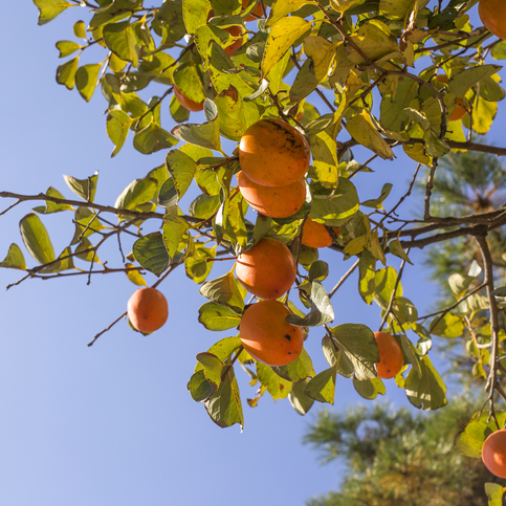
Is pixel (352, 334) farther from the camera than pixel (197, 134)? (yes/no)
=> Yes.
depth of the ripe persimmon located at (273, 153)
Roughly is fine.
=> Approx. 23 in.
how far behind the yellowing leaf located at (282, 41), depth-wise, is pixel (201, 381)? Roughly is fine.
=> Approx. 5 in.
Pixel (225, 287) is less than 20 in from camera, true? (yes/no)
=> No.
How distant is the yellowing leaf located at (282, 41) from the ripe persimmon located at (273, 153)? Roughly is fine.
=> Approx. 4 in.
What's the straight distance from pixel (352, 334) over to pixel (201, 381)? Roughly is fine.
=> Approx. 7 in.
